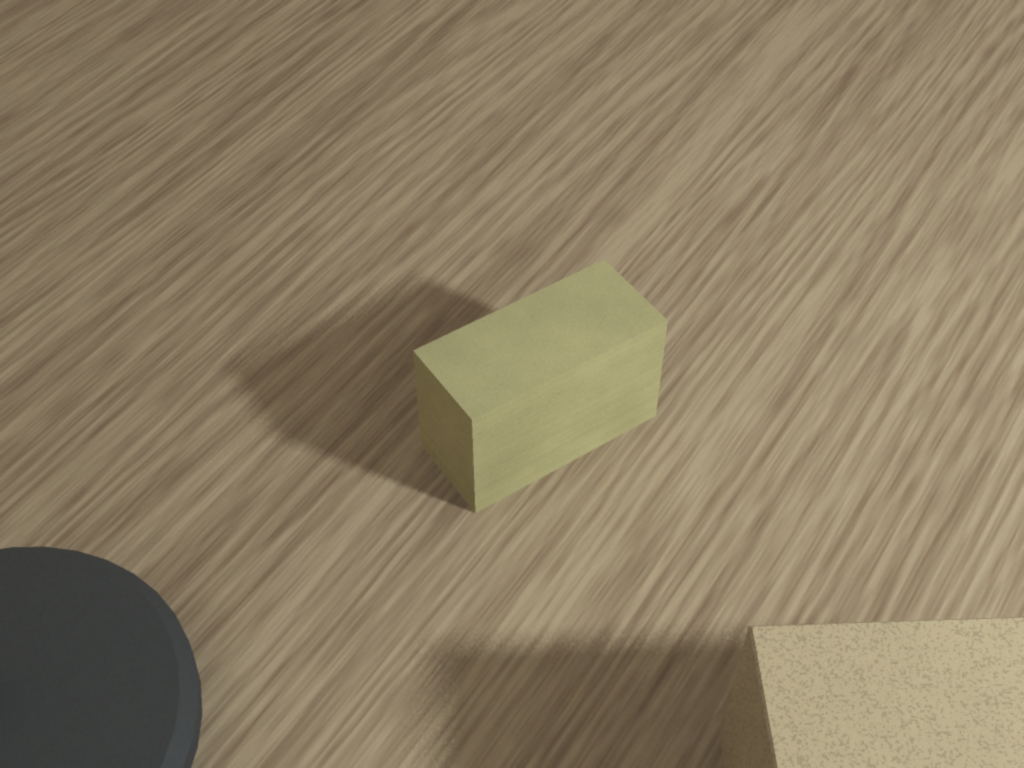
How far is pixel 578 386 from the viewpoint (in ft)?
1.59

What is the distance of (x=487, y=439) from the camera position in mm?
472

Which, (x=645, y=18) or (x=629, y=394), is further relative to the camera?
(x=645, y=18)

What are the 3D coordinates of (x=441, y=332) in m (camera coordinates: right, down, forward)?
(-0.030, -0.022, 0.562)

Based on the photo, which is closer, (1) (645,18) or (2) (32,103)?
(2) (32,103)

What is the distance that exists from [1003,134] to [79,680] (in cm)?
49.2

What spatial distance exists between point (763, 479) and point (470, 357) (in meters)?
0.12

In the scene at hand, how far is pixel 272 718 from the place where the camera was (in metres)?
0.44

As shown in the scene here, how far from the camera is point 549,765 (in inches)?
17.05

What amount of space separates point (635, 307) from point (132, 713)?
22.6cm

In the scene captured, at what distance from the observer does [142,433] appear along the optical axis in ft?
1.73

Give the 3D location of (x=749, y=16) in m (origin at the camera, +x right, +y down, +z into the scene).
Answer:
(0.129, -0.199, 0.719)

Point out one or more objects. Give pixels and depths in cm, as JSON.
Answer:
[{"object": "block", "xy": [539, 383], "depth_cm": 47.0}]

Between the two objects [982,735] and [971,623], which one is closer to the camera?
[982,735]

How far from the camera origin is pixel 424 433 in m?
0.51

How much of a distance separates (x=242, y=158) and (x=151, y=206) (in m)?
0.05

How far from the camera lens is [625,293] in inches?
19.67

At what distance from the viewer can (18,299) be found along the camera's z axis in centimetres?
57.6
